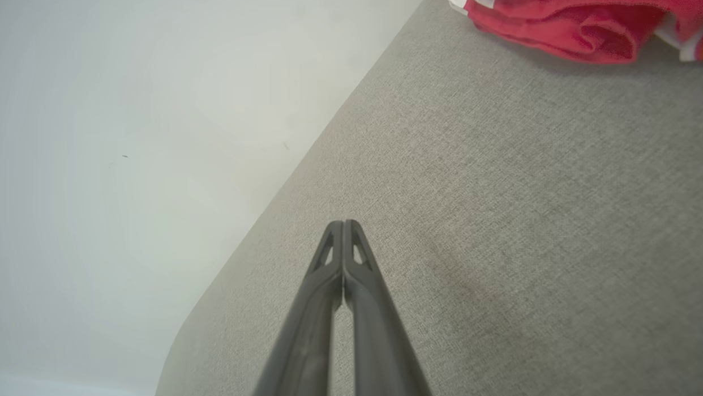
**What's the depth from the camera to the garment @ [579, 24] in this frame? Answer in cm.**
14 cm

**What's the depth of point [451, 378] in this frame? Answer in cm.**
13 cm

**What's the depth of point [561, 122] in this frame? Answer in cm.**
15 cm

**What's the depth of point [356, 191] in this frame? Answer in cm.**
27 cm

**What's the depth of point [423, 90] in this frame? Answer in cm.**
28 cm

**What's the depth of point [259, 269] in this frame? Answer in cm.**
36 cm

